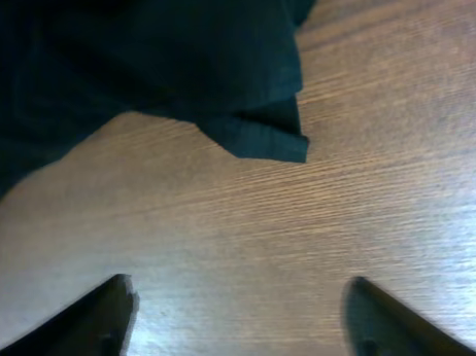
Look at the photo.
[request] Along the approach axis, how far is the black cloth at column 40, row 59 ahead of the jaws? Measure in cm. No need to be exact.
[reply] roughly 12 centimeters
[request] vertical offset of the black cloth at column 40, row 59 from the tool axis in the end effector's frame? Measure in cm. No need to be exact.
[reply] up 5 centimeters
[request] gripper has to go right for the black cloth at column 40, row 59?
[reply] no
